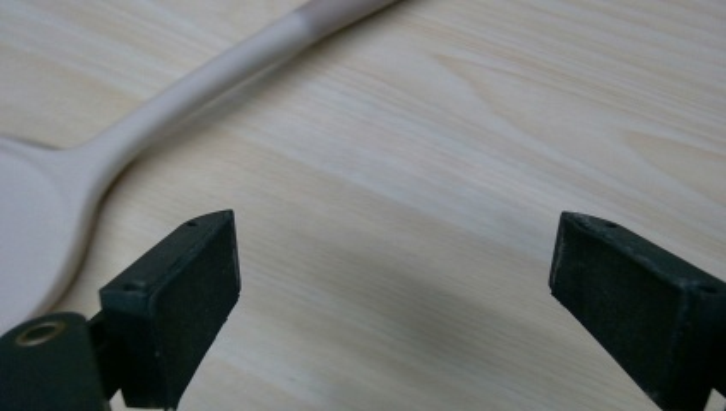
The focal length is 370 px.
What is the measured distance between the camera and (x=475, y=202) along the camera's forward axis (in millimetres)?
149

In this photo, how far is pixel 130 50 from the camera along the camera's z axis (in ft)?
0.54

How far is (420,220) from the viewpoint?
0.15 m

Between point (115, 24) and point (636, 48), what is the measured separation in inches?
9.26

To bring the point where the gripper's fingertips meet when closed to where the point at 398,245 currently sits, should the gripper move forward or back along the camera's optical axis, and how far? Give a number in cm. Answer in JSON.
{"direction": "forward", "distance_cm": 3.2}

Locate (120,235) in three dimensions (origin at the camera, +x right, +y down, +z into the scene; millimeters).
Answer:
(-94, 12, 144)

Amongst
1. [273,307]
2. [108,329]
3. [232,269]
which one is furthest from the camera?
[273,307]

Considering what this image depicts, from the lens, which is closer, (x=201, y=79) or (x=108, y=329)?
(x=108, y=329)

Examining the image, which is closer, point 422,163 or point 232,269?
point 232,269

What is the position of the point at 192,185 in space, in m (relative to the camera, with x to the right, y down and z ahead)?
(-0.068, -0.008, 0.149)

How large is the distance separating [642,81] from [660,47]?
0.067 feet

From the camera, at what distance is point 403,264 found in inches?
5.61

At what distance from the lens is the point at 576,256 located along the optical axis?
0.09 meters

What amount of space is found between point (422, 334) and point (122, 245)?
11.9cm

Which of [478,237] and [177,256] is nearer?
[177,256]

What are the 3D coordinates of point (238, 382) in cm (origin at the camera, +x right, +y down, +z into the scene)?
(-4.4, 6.3, 13.2)

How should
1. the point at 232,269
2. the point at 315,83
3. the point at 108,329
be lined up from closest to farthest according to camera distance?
the point at 108,329 → the point at 232,269 → the point at 315,83

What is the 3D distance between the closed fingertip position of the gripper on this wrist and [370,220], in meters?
0.04

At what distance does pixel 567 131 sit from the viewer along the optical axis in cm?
15.7

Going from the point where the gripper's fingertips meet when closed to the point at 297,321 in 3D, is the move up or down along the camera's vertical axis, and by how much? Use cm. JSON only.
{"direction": "down", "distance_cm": 3.6}

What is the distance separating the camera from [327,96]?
0.16m

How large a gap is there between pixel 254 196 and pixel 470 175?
0.09 meters

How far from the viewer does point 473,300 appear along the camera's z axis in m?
0.14

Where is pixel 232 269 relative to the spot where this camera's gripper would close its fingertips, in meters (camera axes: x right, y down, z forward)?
(-0.040, 0.009, -0.022)

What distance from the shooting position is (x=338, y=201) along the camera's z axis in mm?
148

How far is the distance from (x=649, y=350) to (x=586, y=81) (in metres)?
0.13

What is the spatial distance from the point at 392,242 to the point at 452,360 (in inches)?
1.89
